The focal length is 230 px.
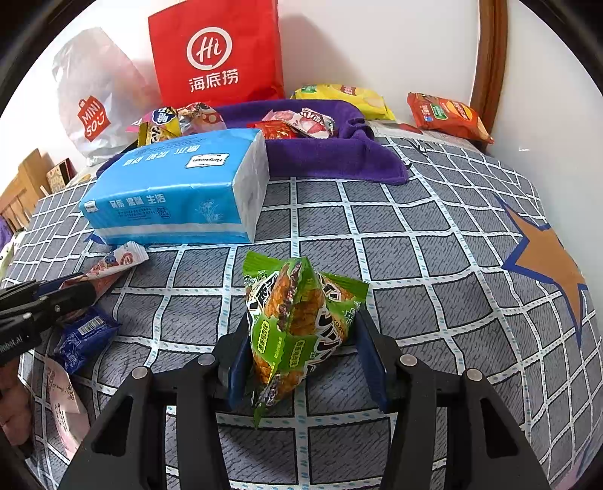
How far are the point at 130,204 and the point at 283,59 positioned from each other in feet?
1.45

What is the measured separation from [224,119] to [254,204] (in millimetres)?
280

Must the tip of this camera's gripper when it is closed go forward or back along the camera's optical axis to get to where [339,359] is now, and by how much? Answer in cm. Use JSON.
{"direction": "back", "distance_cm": 2.5}

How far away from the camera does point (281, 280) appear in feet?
0.26

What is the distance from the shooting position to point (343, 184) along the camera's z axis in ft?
0.67

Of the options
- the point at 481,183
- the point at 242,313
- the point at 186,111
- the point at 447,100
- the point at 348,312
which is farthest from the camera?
the point at 447,100

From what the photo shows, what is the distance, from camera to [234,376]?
7.1cm

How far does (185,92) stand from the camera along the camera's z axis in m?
0.30

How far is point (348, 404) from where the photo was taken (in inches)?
3.50

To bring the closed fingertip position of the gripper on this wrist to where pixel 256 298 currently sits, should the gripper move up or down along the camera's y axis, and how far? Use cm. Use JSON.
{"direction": "up", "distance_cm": 2.0}

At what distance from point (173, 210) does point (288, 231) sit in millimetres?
81

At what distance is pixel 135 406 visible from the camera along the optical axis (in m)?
0.04

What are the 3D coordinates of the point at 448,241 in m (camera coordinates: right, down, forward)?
(0.109, -0.011, 0.155)

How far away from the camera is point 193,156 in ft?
0.43

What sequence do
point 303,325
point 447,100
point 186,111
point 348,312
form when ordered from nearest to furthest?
point 303,325 < point 348,312 < point 186,111 < point 447,100

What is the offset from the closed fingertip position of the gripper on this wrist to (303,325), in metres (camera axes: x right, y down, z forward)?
(-0.002, -0.012, -0.049)

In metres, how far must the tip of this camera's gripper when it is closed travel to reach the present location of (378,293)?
0.04

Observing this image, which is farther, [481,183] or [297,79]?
[297,79]

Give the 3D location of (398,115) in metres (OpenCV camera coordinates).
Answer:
(0.202, -0.308, 0.410)

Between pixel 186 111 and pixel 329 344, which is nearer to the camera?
pixel 329 344

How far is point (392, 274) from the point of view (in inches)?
5.51

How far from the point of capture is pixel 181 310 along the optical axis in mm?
124

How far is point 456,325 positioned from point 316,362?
0.289ft

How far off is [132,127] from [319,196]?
0.29 m

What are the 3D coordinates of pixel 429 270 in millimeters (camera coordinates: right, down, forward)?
(83, 9, 141)

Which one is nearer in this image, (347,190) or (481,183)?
(347,190)

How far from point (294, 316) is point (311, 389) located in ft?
0.14
